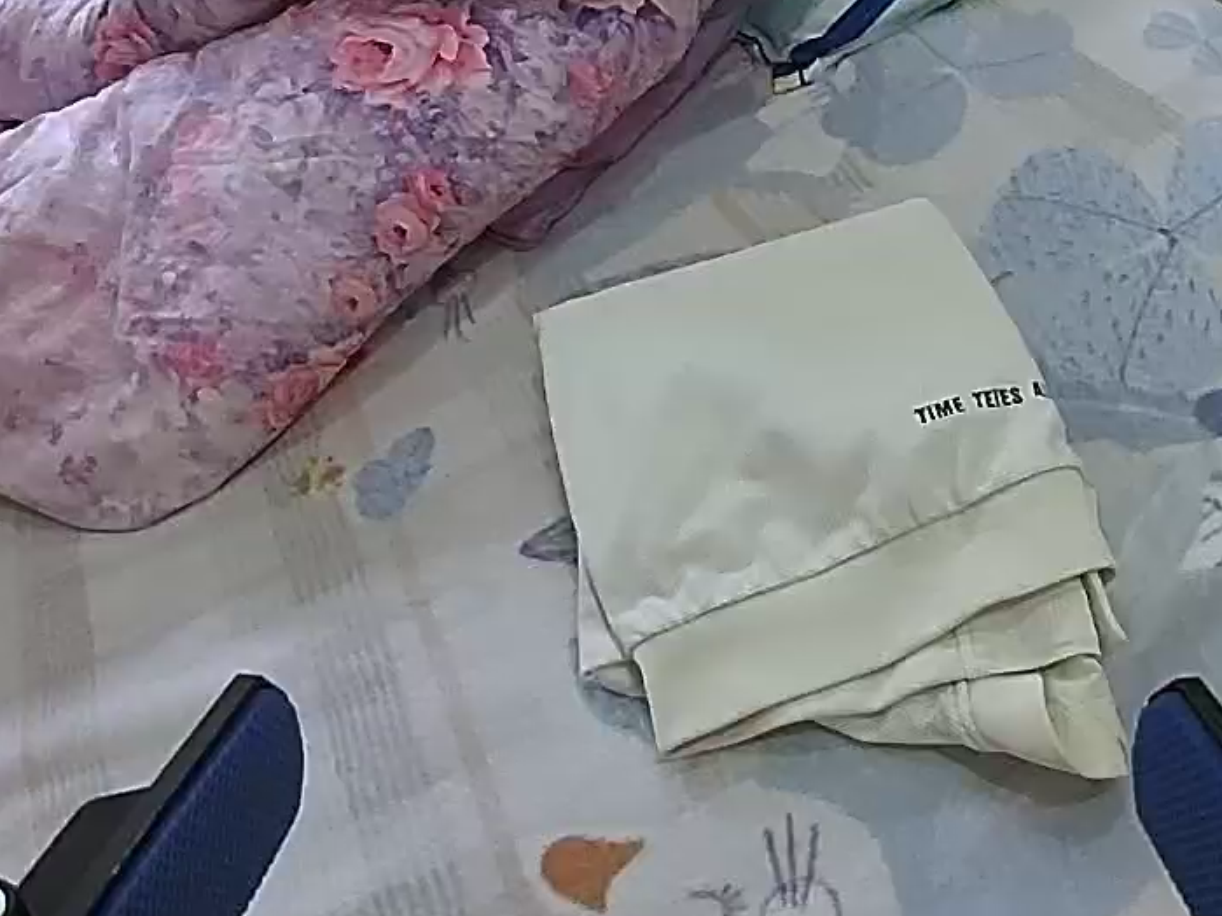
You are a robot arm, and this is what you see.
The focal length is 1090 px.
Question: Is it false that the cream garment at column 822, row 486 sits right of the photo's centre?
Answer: No.

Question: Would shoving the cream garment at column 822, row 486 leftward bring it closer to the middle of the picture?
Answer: Yes.

